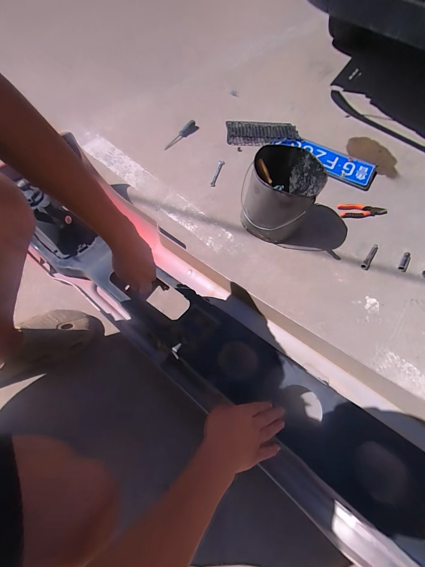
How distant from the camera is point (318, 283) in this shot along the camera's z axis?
840 millimetres

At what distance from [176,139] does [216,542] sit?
1341 mm

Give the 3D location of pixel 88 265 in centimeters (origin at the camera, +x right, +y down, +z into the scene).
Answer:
(-35.3, -5.1, 73.9)

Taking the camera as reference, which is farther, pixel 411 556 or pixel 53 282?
pixel 53 282

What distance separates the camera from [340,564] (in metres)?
0.53

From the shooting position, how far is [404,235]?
0.94 meters

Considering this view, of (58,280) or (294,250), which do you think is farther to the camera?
(294,250)

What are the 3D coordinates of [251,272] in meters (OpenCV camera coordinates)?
(0.129, -0.036, 0.855)

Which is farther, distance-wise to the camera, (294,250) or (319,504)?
(294,250)

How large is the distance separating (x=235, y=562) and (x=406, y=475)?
15.03 inches

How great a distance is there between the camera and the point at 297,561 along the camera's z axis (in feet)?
1.73

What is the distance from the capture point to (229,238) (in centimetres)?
90.9

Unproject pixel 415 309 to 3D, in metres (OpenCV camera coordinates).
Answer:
(0.642, 0.083, 0.821)

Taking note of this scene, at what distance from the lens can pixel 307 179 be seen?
85.2 centimetres

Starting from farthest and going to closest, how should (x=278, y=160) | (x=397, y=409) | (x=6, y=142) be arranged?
(x=278, y=160)
(x=397, y=409)
(x=6, y=142)

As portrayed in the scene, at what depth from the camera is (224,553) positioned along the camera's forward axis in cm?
53.0

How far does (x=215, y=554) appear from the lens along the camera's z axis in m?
0.53

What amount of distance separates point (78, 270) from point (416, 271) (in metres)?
1.09

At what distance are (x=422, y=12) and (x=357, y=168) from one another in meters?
0.46

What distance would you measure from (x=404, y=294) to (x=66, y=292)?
105.5 centimetres

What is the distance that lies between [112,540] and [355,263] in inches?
36.59

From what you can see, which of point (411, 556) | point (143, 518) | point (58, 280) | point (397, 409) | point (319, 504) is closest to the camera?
point (143, 518)

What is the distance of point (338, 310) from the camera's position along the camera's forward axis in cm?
80.2
